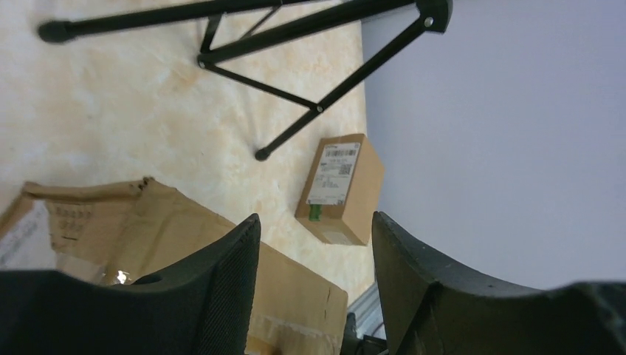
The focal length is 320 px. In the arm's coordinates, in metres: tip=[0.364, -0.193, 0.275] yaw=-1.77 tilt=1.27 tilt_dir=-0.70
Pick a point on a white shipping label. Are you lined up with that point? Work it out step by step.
White shipping label: at (335, 168)
Where the gripper would land if it went straight down: (77, 216)
Gap right in the image ~ 0.375 m
Gap up in the image ~ 0.088 m
Image right, in the arm's axes = (cos(yaw), sin(yaw)) = (cos(-1.77), sin(-1.77)) = (-0.198, -0.980)
Image up, in the arm's axes = (-sin(yaw), cos(yaw)) = (0.980, -0.198)
Move = gap right * image right + gap up * image up = 0.375 * (-0.198, -0.980) + 0.088 * (0.980, -0.198) = (0.012, -0.385) m
New position = tip + move = (0.364, -0.193) + (0.012, -0.385) = (0.376, -0.578) m
Distance to move = sqrt(0.012**2 + (-0.385)**2) = 0.385 m
Lined up (within 0.02 m)? 0.385 >= 0.02, so no
